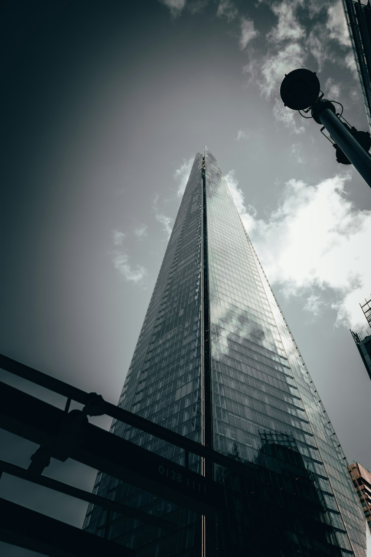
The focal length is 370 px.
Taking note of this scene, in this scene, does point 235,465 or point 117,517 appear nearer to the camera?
point 235,465

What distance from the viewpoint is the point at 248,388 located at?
6159 cm

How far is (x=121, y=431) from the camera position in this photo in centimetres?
6588

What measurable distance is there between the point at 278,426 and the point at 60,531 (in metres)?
53.8

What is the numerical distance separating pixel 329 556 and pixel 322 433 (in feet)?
76.9

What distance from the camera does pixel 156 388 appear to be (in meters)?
66.3

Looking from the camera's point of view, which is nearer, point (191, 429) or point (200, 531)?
point (200, 531)

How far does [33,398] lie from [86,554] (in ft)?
17.1

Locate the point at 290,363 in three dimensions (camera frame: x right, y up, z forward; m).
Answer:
(21.66, -17.52, 76.69)

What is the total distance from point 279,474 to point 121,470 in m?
49.7

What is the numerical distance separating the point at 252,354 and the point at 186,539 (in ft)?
119

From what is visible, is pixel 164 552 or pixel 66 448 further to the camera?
pixel 164 552

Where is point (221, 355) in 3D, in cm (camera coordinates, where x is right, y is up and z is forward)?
(619, -1338, 6419)

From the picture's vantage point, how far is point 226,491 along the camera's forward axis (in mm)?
43219

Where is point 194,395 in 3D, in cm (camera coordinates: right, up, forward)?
(142, -1757, 5588)

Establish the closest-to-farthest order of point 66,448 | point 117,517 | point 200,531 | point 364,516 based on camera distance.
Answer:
point 66,448 < point 200,531 < point 117,517 < point 364,516

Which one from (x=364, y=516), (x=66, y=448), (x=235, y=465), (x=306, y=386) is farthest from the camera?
(x=306, y=386)

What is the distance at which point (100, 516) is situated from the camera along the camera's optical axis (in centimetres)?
5250

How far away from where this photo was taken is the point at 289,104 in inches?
468

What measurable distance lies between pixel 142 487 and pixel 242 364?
59587 millimetres

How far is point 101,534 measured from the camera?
49.8 meters

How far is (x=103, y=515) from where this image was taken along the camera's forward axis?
51688mm

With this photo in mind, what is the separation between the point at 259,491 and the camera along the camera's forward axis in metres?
46.2
